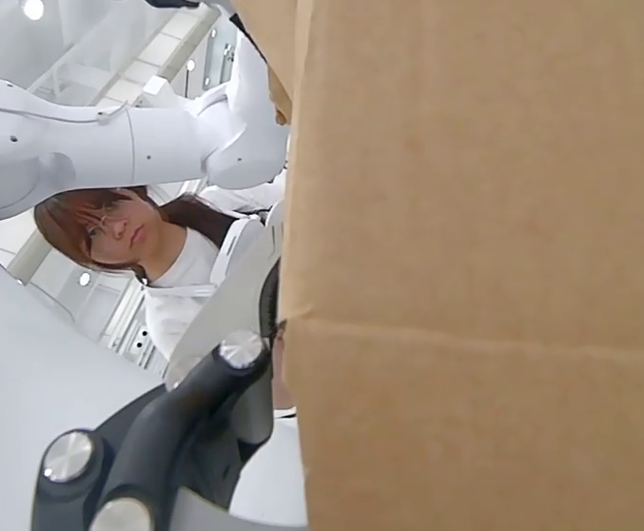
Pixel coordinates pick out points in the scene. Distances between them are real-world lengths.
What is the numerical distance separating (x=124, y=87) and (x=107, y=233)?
5377mm

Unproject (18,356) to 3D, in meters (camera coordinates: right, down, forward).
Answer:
(-0.214, 0.064, 0.312)

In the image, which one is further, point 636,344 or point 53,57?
point 53,57

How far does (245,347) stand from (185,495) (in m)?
0.026

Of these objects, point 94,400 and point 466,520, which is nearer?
point 466,520

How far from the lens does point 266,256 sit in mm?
110

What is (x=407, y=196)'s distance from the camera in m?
0.065

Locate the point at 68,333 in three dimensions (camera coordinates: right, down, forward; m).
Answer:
(-0.204, 0.055, 0.359)

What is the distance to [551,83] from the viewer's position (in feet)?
0.241

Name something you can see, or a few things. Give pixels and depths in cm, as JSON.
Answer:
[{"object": "carton", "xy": [525, 308], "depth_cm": 6.0}]

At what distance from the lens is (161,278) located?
84.5 centimetres

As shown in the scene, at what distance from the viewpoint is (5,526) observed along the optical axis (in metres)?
0.279

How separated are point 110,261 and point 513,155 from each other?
2.759 feet

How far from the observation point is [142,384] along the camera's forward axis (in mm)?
379

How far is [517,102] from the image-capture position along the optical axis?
0.072m

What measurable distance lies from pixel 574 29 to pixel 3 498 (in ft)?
1.219

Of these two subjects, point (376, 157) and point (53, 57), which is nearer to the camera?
point (376, 157)

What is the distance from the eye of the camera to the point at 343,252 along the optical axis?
0.204 feet
